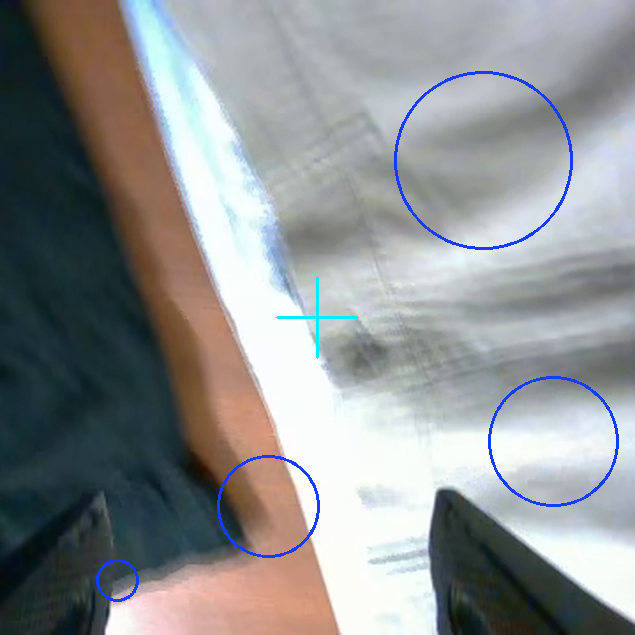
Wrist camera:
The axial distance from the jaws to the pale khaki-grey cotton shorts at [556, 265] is 156 mm.
